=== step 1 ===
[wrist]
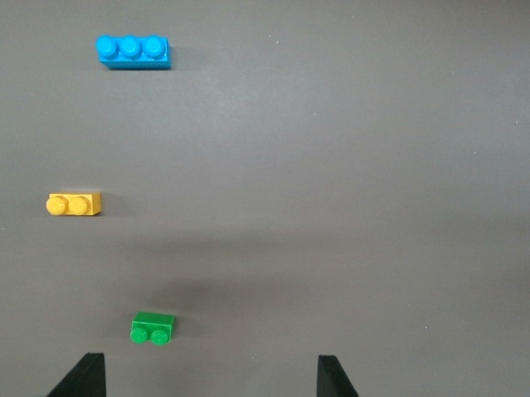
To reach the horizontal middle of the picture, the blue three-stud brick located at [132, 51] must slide right.
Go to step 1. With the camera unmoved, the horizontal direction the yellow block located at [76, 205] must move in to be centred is right.
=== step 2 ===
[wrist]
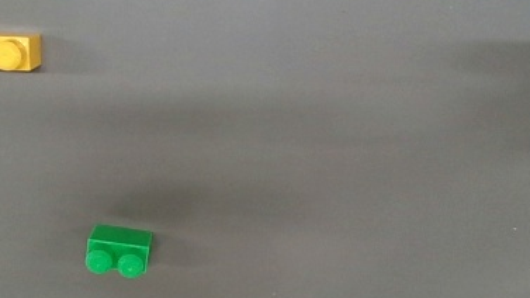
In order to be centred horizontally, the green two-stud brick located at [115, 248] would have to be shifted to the right.
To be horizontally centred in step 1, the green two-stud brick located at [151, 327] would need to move right.
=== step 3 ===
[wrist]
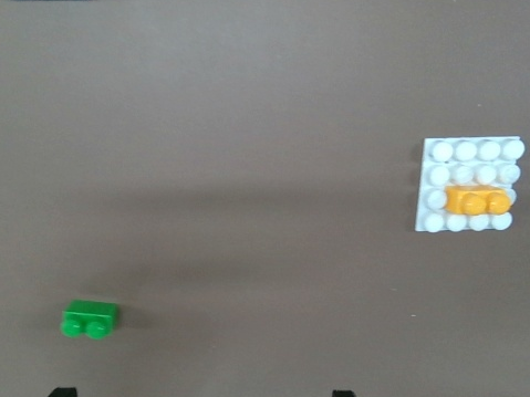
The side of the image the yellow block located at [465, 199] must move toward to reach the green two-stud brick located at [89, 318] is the left.
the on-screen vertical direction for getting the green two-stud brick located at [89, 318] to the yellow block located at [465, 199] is up
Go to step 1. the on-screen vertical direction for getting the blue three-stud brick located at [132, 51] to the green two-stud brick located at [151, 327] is down
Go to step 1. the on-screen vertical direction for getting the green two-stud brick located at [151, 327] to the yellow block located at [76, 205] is up
